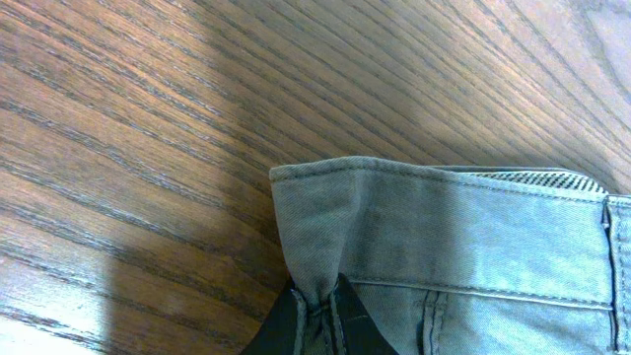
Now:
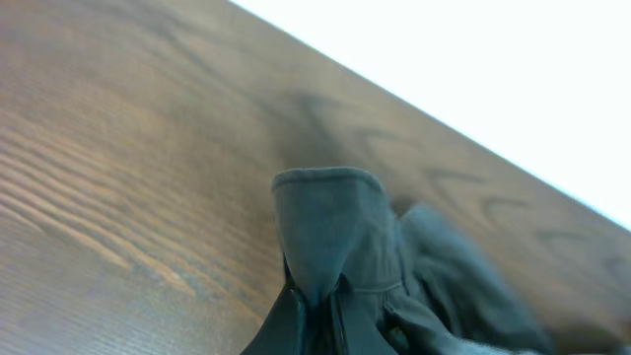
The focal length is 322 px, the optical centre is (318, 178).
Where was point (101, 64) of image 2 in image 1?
out of view
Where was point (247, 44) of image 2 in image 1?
out of view
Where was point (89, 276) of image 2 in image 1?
out of view
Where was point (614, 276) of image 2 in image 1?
out of view
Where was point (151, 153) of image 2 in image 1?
out of view
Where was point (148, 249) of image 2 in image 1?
out of view
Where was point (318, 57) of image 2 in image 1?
out of view
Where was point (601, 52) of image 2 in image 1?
out of view
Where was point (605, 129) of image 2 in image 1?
out of view
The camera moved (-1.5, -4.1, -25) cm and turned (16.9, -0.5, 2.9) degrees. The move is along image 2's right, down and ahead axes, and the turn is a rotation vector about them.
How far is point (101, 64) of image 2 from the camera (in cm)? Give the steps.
Match in image 1: out of view, so can't triangulate
Depth: about 33.6 cm
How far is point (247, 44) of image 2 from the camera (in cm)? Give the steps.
Match in image 1: out of view, so can't triangulate
Depth: about 41.3 cm
